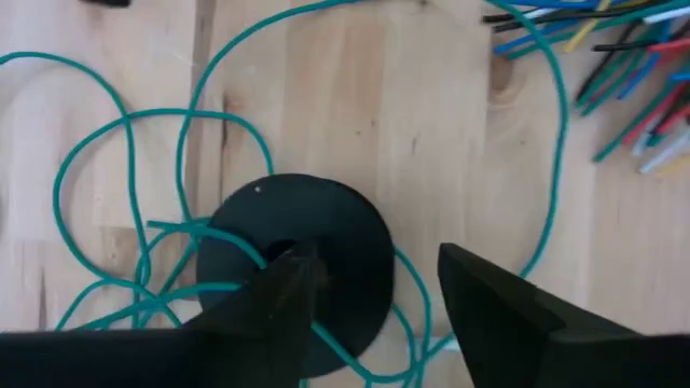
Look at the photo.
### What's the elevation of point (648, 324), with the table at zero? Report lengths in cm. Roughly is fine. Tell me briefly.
It's 0 centimetres up.

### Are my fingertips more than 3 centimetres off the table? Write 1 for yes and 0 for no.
1

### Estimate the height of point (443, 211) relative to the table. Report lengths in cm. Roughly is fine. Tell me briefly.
It's 0 centimetres up.

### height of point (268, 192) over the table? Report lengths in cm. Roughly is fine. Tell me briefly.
It's 2 centimetres up.

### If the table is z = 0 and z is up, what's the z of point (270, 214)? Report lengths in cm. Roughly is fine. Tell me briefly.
It's 2 centimetres up.

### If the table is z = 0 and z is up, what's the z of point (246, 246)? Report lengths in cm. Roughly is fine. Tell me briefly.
It's 2 centimetres up.

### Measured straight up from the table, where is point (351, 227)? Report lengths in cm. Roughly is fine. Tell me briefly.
It's 2 centimetres up.

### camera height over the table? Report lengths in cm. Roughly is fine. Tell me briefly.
It's 15 centimetres up.

